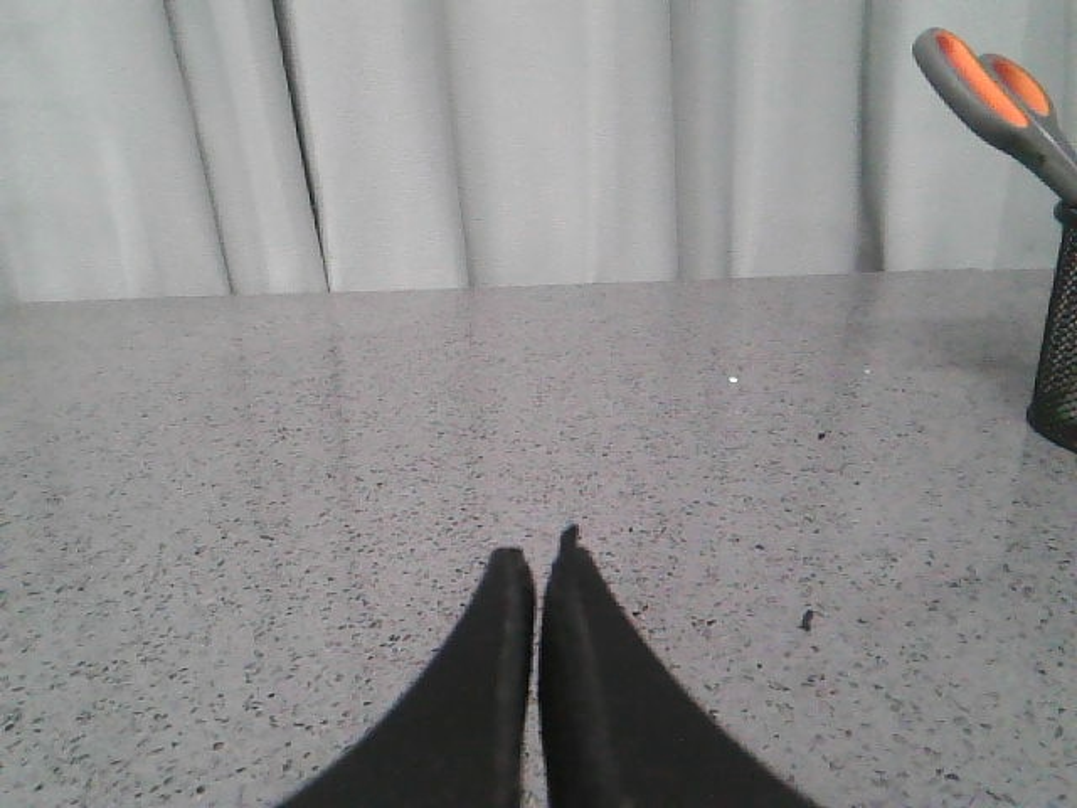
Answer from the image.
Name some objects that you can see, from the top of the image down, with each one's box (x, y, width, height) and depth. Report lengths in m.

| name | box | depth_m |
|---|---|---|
| white curtain | [0, 0, 1077, 301] | 0.567 |
| gray orange scissors | [912, 29, 165, 176] | 0.356 |

